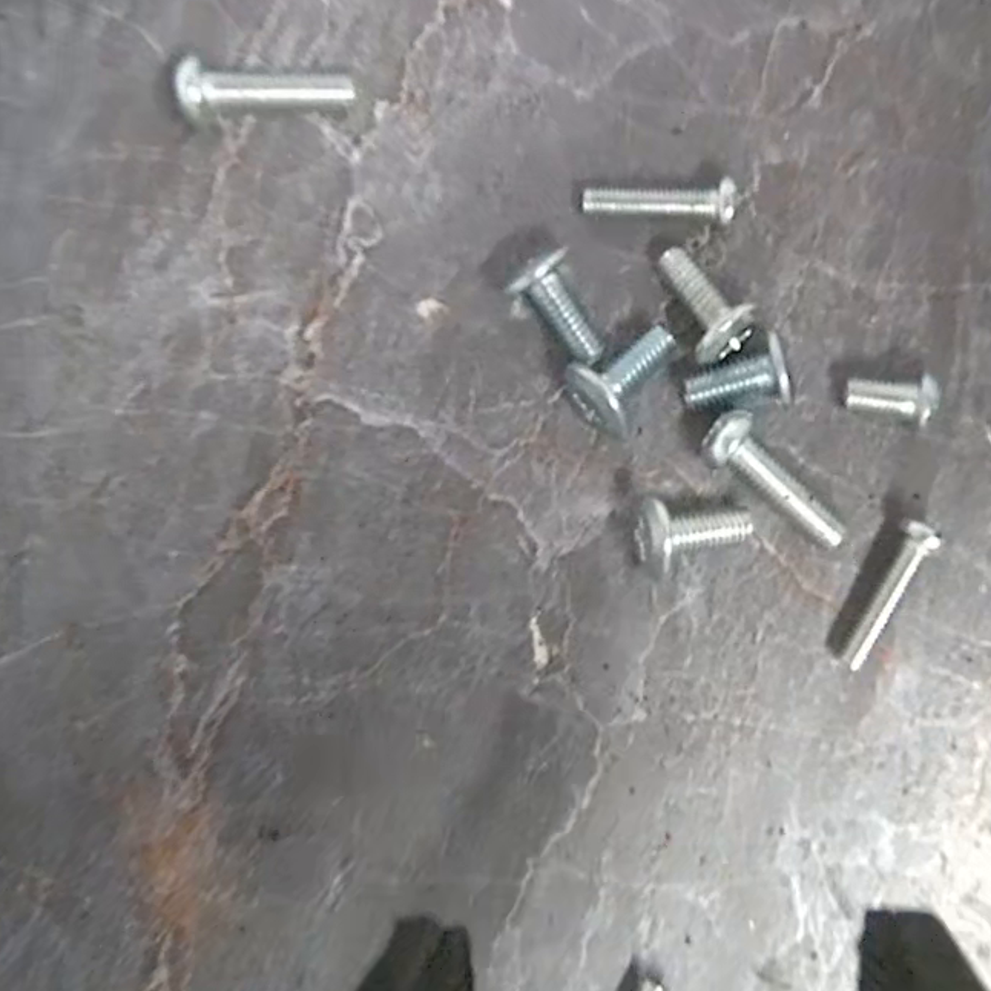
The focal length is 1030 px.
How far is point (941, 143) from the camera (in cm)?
16.1
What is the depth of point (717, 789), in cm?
14.6
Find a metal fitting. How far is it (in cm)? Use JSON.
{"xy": [611, 201], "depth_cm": 15.1}
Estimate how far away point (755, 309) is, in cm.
15.4
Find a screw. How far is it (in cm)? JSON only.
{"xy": [734, 450], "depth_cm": 14.5}
